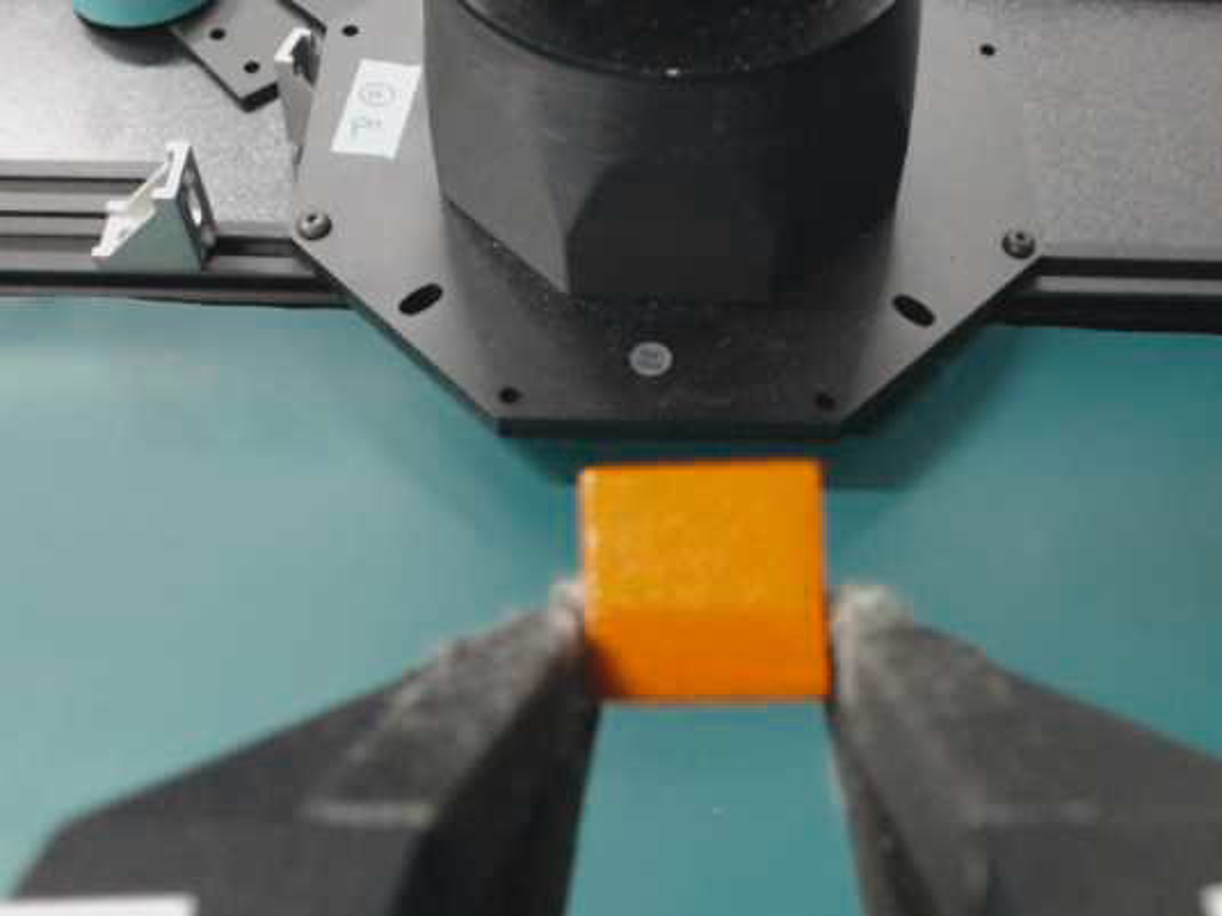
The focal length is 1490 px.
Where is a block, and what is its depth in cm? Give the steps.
Location: (702, 576)
Endpoints: (586, 587), (826, 578)
Size in pixels = sqrt((826 - 586)^2 + (587 - 578)^2) = 240 px
Physical size ≈ 2.5 cm
Distance = focal length * physical size / size in pixels = 1490 * 2.5 / 240 = 15.5 cm
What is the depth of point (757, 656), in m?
0.153
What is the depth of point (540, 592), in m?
0.339
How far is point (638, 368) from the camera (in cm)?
34.5
